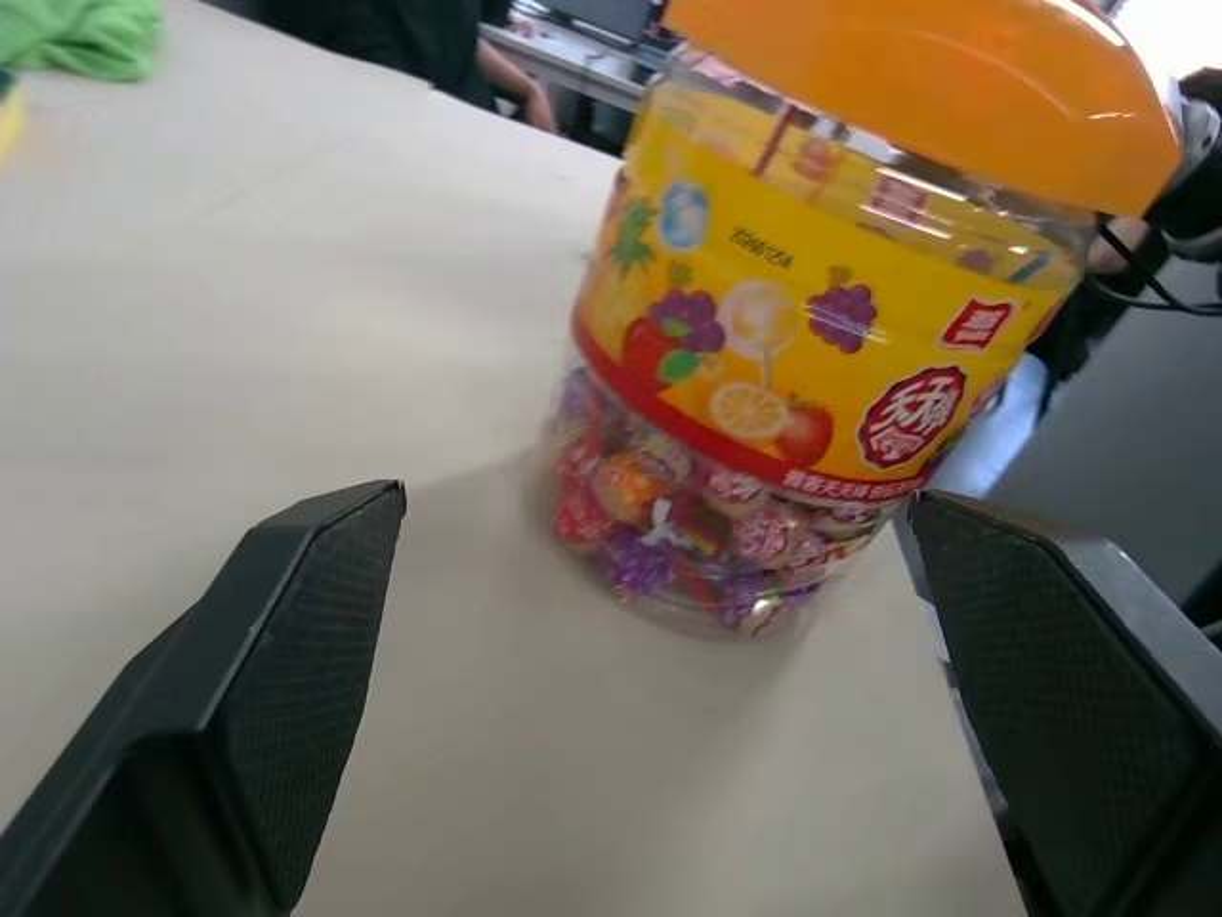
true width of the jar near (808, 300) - 0.12 metres
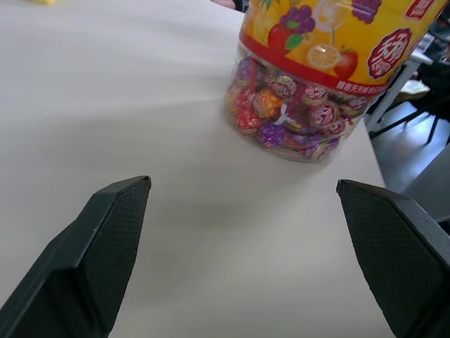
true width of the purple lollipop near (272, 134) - 0.02 metres
